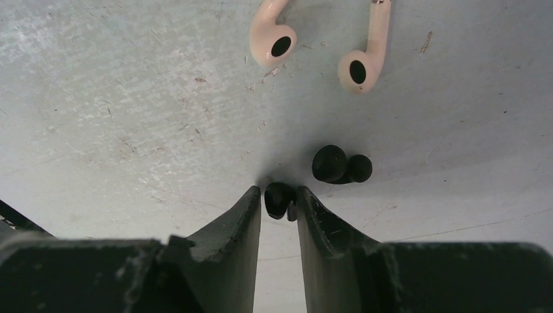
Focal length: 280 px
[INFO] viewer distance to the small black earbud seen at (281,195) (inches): 5.6
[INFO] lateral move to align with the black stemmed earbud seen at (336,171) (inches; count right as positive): 1.0
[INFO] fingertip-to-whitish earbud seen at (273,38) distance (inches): 3.3
